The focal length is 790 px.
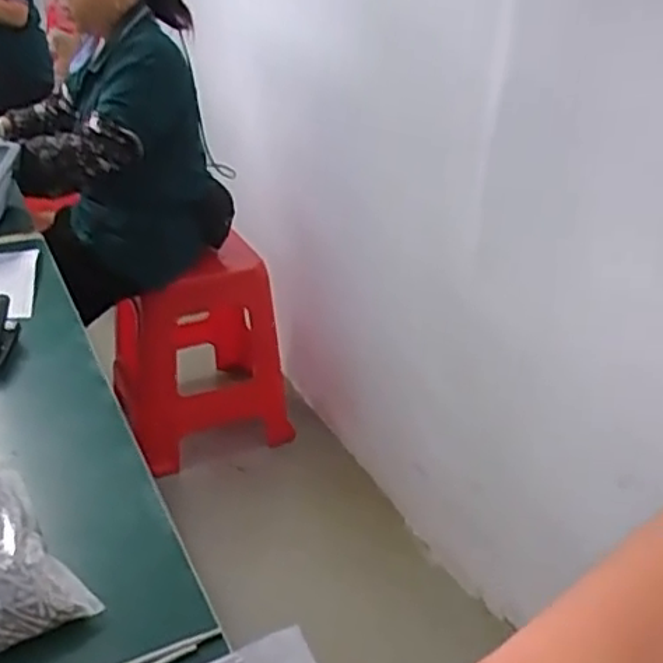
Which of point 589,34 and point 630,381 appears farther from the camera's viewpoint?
point 630,381

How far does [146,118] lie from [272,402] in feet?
2.459

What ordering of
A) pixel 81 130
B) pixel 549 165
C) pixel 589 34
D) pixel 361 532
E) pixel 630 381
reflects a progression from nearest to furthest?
1. pixel 589 34
2. pixel 549 165
3. pixel 81 130
4. pixel 630 381
5. pixel 361 532

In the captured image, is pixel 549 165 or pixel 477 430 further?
pixel 477 430

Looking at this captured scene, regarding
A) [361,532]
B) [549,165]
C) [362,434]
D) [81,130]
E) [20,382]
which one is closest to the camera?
[20,382]

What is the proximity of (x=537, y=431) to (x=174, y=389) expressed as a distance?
809 millimetres

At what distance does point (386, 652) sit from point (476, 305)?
32.85 inches

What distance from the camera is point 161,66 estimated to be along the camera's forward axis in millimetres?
1278

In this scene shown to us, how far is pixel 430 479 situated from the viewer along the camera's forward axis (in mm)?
1500

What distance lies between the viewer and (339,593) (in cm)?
176.7

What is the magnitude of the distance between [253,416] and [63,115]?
78.5 cm

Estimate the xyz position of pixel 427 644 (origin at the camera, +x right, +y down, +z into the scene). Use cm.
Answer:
(21.1, 68.5, 170.0)

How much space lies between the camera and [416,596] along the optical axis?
1768 millimetres

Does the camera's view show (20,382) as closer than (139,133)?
Yes

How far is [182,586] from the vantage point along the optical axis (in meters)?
0.651

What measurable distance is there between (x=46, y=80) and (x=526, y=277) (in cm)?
148.8

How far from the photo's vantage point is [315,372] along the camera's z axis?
1.770 m

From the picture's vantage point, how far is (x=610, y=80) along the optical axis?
89.8 centimetres

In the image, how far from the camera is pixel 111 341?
1.774m

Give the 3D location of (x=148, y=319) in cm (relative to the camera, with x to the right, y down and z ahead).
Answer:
(-39.7, -2.5, 170.6)

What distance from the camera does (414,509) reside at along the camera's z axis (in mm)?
1583

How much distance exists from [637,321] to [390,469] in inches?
21.80

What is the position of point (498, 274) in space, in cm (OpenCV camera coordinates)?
(26.4, -8.8, 128.9)
